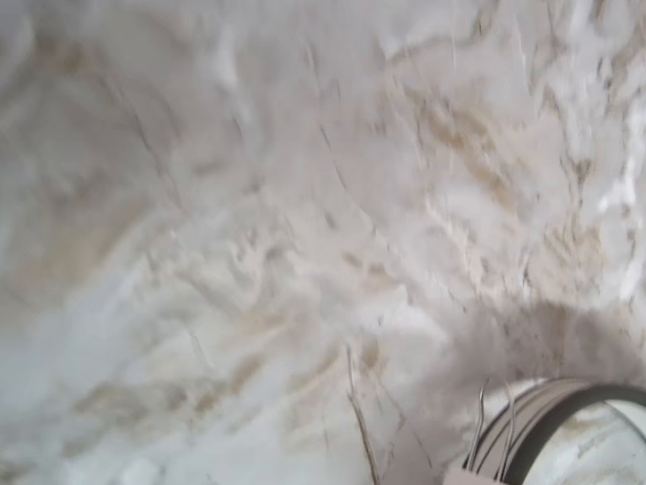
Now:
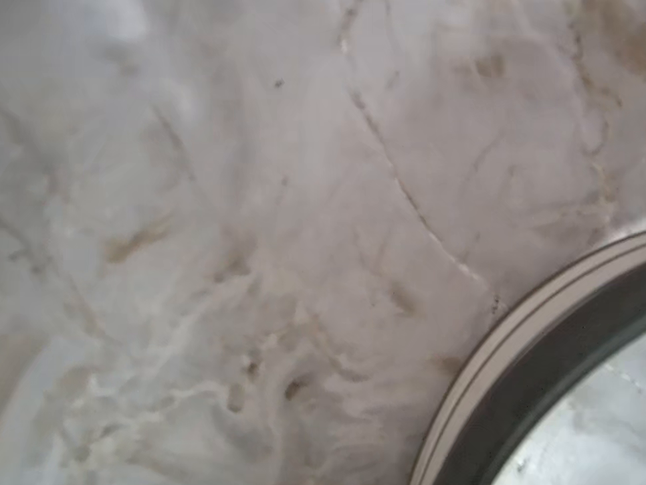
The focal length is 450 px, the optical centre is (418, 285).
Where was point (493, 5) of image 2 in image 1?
[384, 103]
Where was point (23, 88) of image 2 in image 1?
[175, 93]
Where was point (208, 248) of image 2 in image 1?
[243, 178]
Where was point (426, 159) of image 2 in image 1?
[349, 159]
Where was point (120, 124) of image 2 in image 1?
[214, 116]
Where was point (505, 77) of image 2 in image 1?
[387, 132]
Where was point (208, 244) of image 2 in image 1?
[243, 176]
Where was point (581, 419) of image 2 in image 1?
[412, 298]
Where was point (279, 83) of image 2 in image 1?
[288, 114]
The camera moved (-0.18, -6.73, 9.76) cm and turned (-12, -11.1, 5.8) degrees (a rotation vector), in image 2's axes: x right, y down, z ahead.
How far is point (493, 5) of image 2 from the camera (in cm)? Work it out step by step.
Match in image 1: (384, 103)
Lens distortion: small, but non-square pixels can throw off triangulation
Depth ≈ 8.4 cm
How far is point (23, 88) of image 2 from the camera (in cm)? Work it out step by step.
Match in image 1: (175, 93)
Lens distortion: small, but non-square pixels can throw off triangulation
Depth ≈ 7.7 cm
